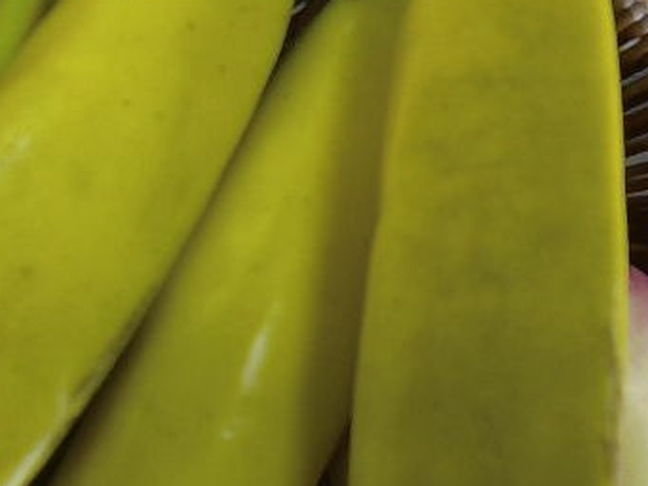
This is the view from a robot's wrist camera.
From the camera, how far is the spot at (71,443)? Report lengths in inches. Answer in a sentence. The spot at (71,443) is at a depth of 5.3 inches.
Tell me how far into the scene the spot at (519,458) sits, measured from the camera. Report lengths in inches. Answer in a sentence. Relative to the camera, the spot at (519,458) sits at a depth of 4.5 inches.
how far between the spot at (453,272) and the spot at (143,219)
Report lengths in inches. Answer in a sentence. Taking depth into account, the spot at (453,272) and the spot at (143,219) are 1.8 inches apart.
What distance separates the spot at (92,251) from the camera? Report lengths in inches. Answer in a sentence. The spot at (92,251) appears at a camera distance of 5.0 inches.
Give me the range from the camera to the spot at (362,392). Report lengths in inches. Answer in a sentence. The camera's distance to the spot at (362,392) comes out to 5.0 inches.
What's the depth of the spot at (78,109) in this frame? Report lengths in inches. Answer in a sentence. The camera is separated from the spot at (78,109) by 5.0 inches.
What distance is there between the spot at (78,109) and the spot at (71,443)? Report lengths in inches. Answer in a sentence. The real-world distance between the spot at (78,109) and the spot at (71,443) is approximately 2.0 inches.
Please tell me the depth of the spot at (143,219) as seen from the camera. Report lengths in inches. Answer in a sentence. The depth at the spot at (143,219) is 5.1 inches.
